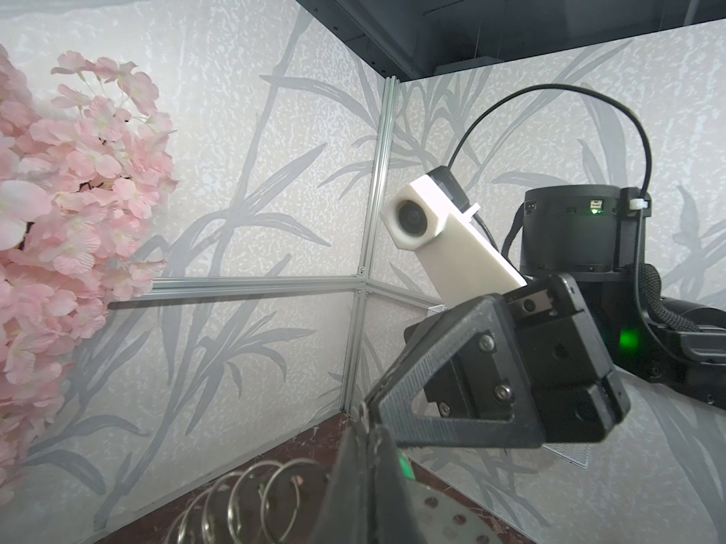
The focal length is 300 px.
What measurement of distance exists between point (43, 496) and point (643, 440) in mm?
1011

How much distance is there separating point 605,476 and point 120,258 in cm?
87.7

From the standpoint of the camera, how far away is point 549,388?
0.455ft

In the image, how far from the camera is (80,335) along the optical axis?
320 mm

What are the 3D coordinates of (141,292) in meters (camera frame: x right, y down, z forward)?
(-0.259, 0.022, 0.362)

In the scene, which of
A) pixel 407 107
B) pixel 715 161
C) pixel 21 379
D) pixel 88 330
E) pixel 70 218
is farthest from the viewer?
pixel 407 107

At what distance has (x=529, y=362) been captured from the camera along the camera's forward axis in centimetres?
14.7

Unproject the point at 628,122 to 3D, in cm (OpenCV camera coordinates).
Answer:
(51.2, -27.1, 57.7)

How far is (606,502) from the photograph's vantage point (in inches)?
23.47

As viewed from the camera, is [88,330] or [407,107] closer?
[88,330]

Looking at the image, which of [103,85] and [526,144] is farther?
[526,144]

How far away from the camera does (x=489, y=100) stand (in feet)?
2.428

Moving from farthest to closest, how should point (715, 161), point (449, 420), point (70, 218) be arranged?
point (715, 161)
point (70, 218)
point (449, 420)

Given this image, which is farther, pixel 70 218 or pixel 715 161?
pixel 715 161

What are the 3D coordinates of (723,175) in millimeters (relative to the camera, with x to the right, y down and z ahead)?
(607, -153, 502)

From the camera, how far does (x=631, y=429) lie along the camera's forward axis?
573mm

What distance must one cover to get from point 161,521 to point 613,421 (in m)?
0.705

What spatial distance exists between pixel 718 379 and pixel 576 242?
4.33 inches

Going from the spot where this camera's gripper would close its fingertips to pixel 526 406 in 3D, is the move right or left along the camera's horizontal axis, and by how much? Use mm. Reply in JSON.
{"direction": "right", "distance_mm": 73}

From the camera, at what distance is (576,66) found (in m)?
0.628

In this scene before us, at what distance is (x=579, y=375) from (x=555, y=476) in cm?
71.2

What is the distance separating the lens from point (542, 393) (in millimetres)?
139

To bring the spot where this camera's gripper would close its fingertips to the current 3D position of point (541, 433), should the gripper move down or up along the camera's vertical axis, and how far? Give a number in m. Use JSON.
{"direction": "down", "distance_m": 0.018}

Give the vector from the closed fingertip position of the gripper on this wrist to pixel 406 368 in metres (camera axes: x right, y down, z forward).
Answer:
(0.016, -0.013, 0.031)

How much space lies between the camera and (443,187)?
0.181 m

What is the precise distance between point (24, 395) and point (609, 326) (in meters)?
0.459

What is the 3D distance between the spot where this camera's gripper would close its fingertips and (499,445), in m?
0.069
